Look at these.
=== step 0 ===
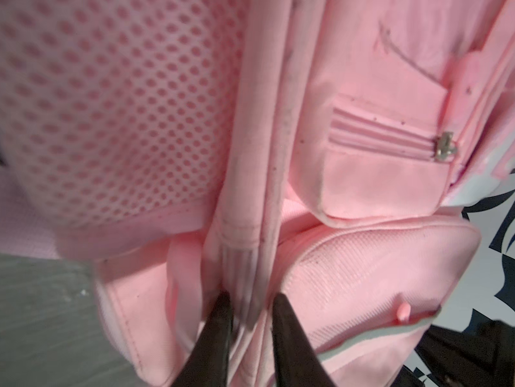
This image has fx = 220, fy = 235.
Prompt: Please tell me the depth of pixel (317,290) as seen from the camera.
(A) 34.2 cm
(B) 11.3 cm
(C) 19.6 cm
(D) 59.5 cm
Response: B

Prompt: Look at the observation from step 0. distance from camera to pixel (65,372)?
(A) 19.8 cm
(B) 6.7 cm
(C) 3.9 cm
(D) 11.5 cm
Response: D

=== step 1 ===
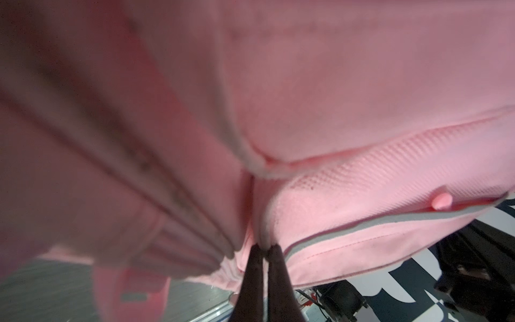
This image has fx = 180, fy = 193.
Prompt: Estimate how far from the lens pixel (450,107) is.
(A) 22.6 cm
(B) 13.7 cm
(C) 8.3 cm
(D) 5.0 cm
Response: D

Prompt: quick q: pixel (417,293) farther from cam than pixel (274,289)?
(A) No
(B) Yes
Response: B

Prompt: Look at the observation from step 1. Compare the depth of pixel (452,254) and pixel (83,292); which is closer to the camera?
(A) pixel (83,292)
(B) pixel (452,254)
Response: A

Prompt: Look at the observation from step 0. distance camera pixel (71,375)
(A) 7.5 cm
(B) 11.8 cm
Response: B

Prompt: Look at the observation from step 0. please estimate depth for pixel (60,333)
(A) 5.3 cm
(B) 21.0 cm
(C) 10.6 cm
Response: C

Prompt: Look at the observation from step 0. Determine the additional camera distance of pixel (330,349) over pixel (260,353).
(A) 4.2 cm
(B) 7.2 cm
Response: A

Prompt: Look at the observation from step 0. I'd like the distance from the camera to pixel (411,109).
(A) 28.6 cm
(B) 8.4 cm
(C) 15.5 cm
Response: B

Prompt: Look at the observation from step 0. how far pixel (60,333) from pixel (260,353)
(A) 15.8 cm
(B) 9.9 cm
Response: B

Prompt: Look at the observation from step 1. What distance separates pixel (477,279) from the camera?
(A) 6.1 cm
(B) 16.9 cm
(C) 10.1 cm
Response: B

